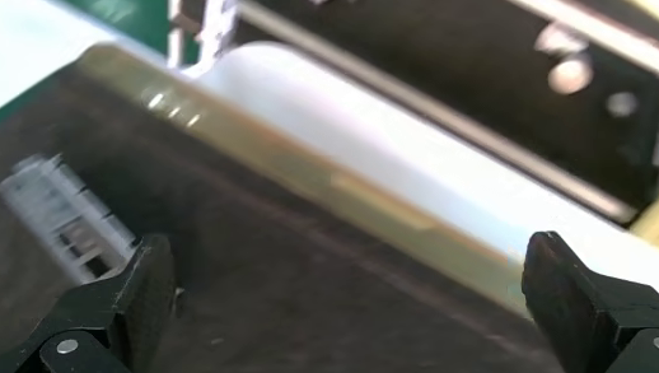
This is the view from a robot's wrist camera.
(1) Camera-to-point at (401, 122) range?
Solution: 539 mm
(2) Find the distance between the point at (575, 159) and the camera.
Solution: 1175 mm
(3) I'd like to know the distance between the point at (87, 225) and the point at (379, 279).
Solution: 192 mm
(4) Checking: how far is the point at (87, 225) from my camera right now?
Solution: 330 mm
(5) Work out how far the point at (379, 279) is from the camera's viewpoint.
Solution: 379 mm
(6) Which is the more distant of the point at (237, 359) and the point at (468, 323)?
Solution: the point at (468, 323)
